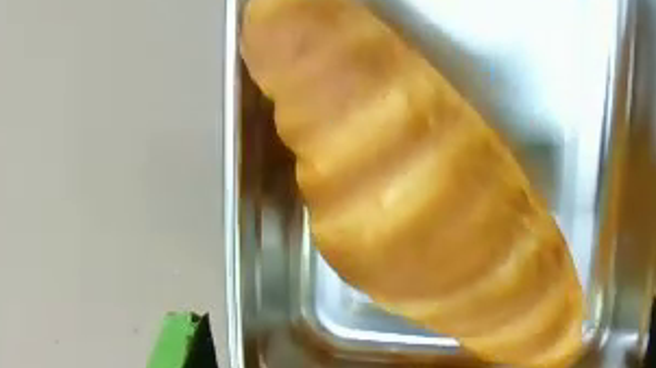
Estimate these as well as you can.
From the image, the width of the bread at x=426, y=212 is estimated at 5.6 centimeters.
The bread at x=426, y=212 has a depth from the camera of 19.7 centimeters.
